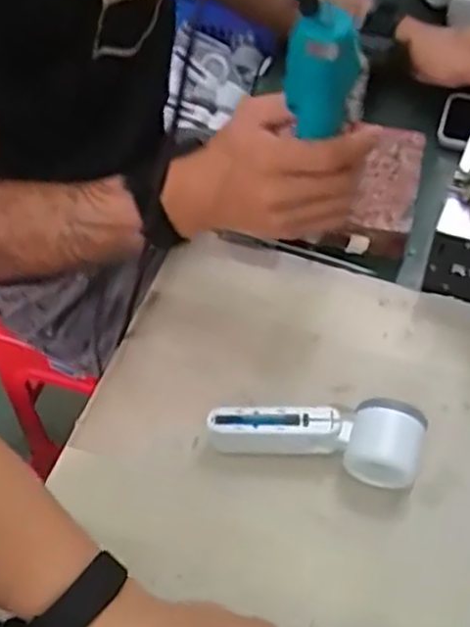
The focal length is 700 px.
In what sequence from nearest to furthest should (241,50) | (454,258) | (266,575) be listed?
(266,575) → (454,258) → (241,50)

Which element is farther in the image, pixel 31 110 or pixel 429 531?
pixel 31 110

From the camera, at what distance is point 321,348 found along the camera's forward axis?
1.999 ft

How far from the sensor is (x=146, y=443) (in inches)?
22.36

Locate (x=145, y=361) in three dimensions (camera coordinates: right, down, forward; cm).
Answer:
(-7.6, 4.2, 60.3)

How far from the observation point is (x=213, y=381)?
0.591 meters

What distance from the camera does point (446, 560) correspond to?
49.6cm

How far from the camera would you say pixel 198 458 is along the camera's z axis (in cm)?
55.8

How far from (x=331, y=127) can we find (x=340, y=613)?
343mm

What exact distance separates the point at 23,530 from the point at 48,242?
0.299 meters

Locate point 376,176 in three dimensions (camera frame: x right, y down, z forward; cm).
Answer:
(13.4, -12.6, 66.7)

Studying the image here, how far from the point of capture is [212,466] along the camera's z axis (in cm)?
55.4

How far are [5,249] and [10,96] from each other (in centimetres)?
15.0

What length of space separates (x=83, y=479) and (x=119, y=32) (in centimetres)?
41.5

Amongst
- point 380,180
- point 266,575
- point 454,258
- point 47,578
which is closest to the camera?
point 47,578

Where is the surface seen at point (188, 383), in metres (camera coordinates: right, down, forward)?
(-0.039, 0.060, 0.589)

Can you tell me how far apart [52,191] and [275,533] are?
0.331 m

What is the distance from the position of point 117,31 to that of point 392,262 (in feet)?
1.083

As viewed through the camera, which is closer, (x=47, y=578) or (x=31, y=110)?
(x=47, y=578)

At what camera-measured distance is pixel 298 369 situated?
0.599 m

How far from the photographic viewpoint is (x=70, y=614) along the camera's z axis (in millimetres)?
390

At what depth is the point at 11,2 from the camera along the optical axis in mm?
612

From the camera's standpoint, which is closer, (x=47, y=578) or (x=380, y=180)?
(x=47, y=578)
